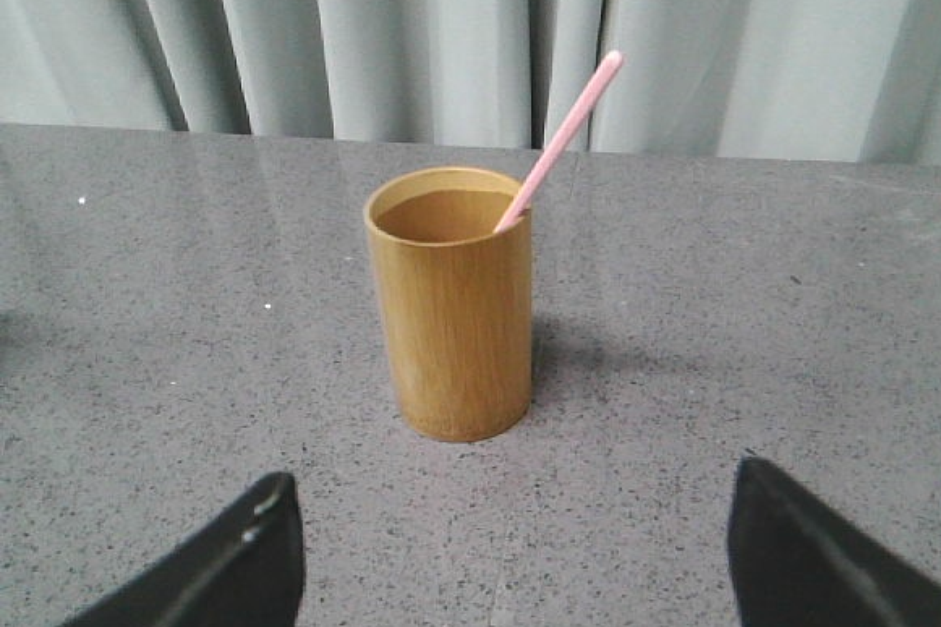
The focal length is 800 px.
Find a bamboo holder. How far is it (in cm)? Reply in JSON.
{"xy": [451, 277], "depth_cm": 36.6}
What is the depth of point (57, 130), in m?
0.780
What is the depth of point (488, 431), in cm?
43.5
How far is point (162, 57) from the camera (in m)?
0.755
